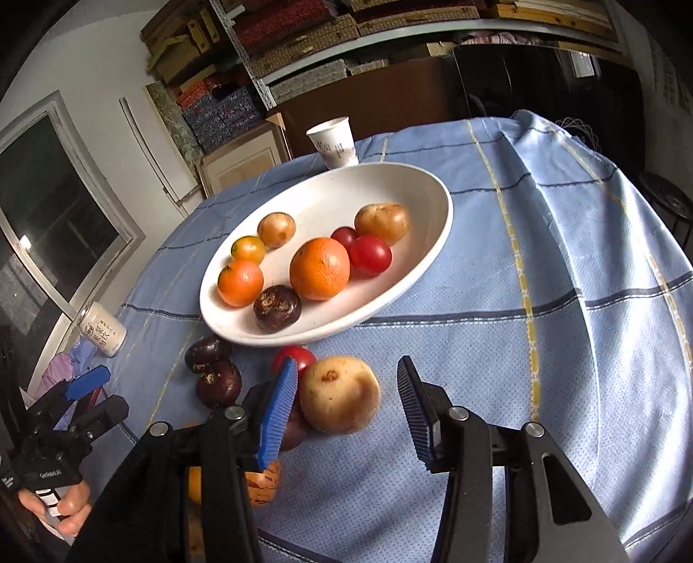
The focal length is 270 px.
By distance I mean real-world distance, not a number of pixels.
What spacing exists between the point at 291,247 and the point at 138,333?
0.954 ft

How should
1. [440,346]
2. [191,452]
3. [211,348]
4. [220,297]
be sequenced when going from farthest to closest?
[220,297], [211,348], [440,346], [191,452]

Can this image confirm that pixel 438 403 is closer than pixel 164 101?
Yes

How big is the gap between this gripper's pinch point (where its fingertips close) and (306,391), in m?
0.03

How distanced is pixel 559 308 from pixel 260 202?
0.47m

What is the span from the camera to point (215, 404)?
0.550 feet

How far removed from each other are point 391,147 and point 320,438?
1.435 feet

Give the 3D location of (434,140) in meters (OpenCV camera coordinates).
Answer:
(0.147, -0.264, 0.383)

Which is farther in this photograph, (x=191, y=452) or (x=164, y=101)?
(x=164, y=101)

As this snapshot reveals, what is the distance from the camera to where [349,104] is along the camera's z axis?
3.222ft

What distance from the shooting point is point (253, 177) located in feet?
1.95

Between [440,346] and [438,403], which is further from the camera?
[440,346]

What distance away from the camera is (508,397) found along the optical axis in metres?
0.12

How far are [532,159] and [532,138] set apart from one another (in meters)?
0.07

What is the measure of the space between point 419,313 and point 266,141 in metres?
1.32

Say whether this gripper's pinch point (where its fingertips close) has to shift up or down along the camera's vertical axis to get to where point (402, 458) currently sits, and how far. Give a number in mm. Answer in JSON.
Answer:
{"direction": "down", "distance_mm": 50}

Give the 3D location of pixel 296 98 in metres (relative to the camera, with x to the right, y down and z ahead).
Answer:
(-0.247, -0.947, 1.013)

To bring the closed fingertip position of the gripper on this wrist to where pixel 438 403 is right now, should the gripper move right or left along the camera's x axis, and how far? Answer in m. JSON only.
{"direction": "right", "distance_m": 0.030}

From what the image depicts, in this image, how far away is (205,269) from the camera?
1.155 ft

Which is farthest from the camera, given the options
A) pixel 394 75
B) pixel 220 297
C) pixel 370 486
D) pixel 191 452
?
pixel 394 75

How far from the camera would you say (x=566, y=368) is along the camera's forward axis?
106 millimetres

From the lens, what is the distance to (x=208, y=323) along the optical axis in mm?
195

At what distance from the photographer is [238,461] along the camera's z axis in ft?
0.20

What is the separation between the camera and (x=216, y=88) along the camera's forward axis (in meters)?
1.09

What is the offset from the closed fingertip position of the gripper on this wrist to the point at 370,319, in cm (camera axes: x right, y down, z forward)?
(1.5, -1.9, 6.2)

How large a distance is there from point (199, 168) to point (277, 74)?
2.470ft

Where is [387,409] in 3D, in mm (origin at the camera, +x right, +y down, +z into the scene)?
(23, 66, 144)
